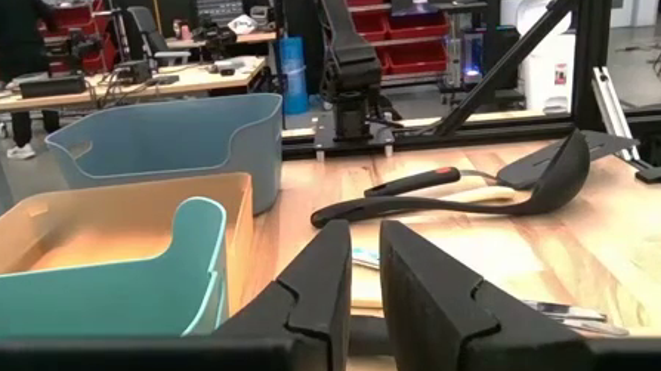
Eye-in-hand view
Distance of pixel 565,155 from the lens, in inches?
It's roughly 20.2 inches from the lens.
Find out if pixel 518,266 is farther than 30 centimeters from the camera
Yes.
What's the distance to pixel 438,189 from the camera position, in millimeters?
610 millimeters.
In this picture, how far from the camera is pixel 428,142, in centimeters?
Depth: 76.3 centimeters.
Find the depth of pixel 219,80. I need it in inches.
Its depth is about 80.9 inches.
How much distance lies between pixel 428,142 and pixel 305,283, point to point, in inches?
Roughly 28.0 inches.
